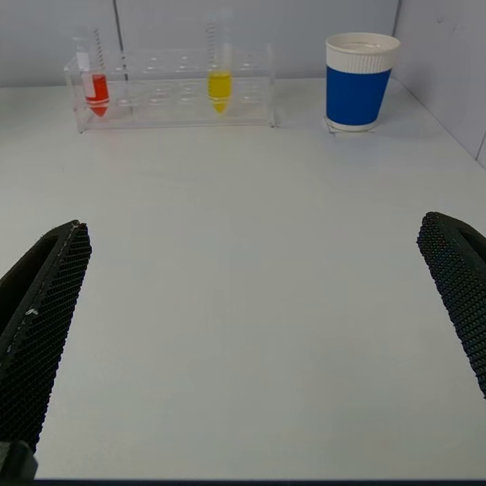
The true width of the blue paper cup is 2.5 inches.
Taking its longest dimension, the blue paper cup measures about 4.3 inches.
